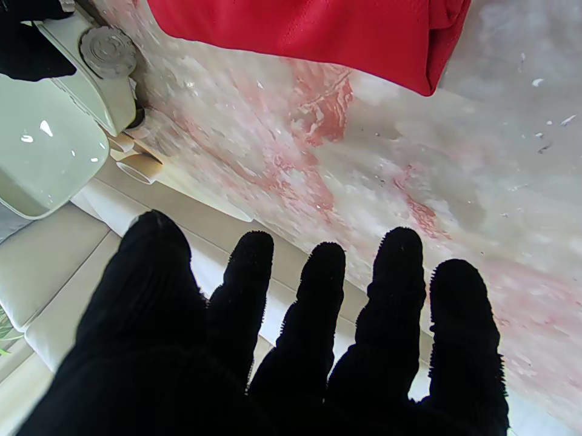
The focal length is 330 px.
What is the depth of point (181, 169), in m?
0.590
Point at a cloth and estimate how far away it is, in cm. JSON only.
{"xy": [390, 38], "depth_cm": 13.7}
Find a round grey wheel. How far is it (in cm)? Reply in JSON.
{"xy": [108, 50], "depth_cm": 37.1}
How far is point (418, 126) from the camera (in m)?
0.189
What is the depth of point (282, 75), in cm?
23.6
